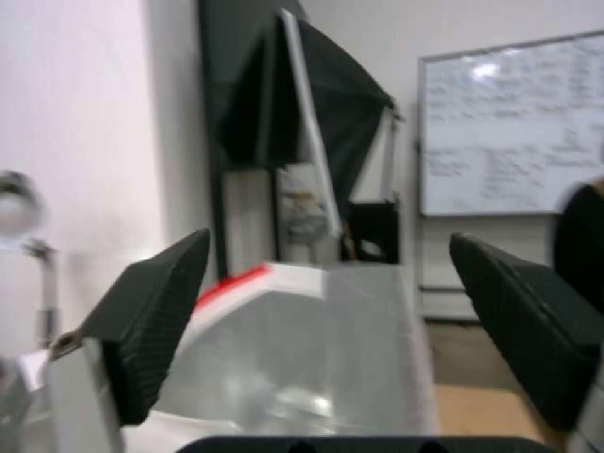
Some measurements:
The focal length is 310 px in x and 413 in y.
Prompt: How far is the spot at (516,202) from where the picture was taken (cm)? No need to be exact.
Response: 217 cm from the camera.

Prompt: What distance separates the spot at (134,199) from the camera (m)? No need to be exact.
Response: Roughly 0.83 m.

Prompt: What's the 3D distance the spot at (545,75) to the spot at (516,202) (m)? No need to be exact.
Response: Around 0.66 m.

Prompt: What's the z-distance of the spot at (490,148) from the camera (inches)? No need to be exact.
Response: Roughly 85 in.

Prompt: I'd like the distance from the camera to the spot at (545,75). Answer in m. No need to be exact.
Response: Estimated at 2.04 m.

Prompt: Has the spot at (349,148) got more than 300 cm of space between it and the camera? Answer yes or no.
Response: No.

